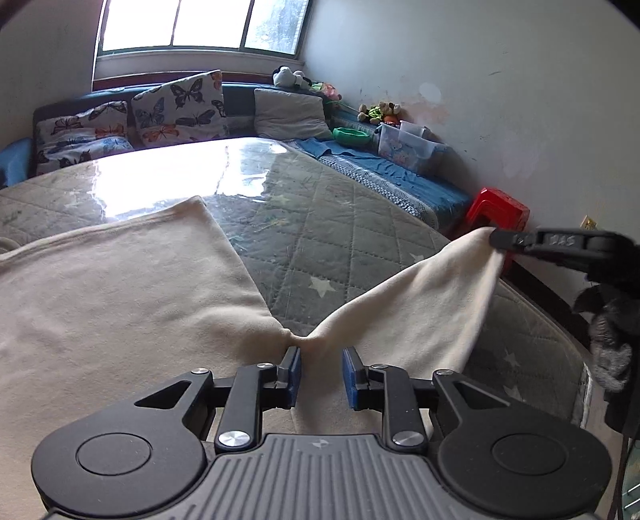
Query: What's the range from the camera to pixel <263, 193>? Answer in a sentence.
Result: The camera is separated from pixel <263, 193> by 0.36 m.
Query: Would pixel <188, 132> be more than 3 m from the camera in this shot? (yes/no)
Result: no
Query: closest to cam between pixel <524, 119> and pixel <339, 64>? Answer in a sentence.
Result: From the camera's viewpoint, the closer of pixel <524, 119> and pixel <339, 64> is pixel <524, 119>.
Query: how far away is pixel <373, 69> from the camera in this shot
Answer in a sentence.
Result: From where the picture was taken, pixel <373, 69> is about 2.00 m away.
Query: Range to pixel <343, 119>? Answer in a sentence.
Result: Measured from the camera, pixel <343, 119> is 2.20 m away.
